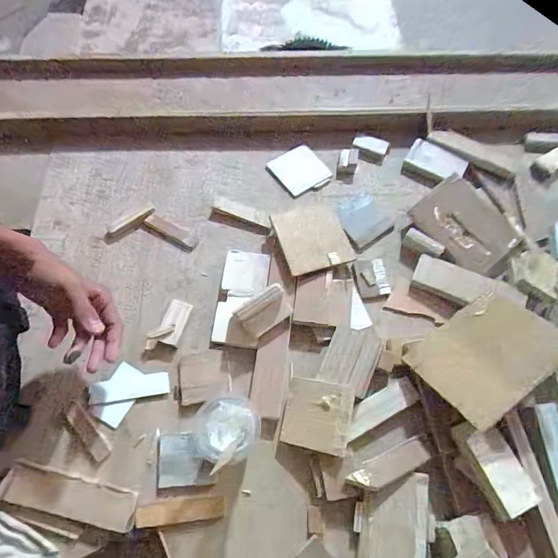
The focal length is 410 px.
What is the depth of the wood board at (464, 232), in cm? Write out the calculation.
Edges: (425, 194), (505, 269)
True span ≈ 16.7 cm
Apparent span = sqrt((505 - 425)^2 + (269 - 194)^2) = 110 px
Depth = focal length * true span / apparent span = 410 * 16.7 / 110 = 62.2 cm
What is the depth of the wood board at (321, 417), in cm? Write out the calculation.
Edges: (326, 381), (312, 451)
True span ≈ 8.8 cm
Apparent span = sqrt((326 - 312)^2 + (451 - 381)^2) = 71 px
Depth = focal length * true span / apparent span = 410 * 8.8 / 71 = 50.8 cm
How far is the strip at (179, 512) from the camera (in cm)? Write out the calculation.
Edges: (134, 516), (226, 503)
True span ≈ 10.8 cm
Apparent span = sqrt((226 - 134)^2 + (516 - 503)^2) = 93 px
Depth = focal length * true span / apparent span = 410 * 10.8 / 93 = 47.6 cm
